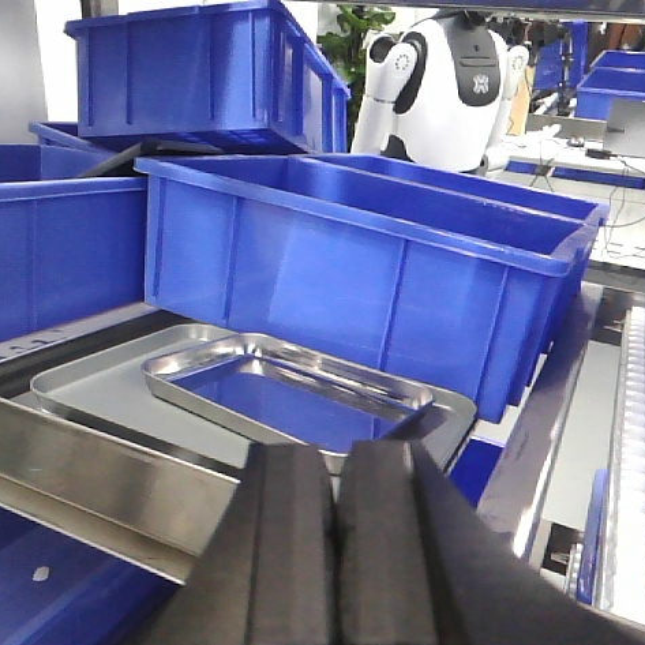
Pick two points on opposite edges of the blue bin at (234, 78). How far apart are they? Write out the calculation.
Physical size ~ 43.9 cm
Opposite edges: (79, 86), (335, 73)
Size in pixels = sqrt((335 - 79)**2 + (86 - 73)**2) = 256 px
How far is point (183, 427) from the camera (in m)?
0.556
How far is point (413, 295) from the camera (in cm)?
63.9
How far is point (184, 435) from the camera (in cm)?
54.3
